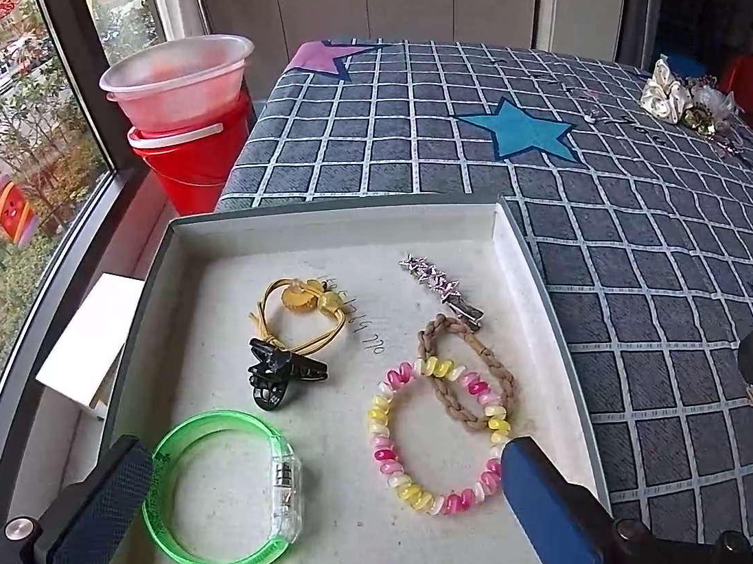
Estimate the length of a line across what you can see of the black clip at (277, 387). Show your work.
Actual size ≈ 3.0 cm
Endpoints: (269, 410), (291, 352)
Apparent size = √((291 - 269)² + (410 - 352)²) = 62 px
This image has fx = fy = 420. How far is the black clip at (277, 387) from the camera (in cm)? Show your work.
Depth = focal length · actual size / apparent size = 420 · 3.0 / 62 = 20.3 cm
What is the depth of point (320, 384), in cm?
20.6
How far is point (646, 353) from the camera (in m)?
0.196
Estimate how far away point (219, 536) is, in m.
0.165
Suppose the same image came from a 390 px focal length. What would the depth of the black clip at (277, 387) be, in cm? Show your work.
Depth = focal length · actual size / apparent size = 390 · 3.0 / 62 = 18.9 cm
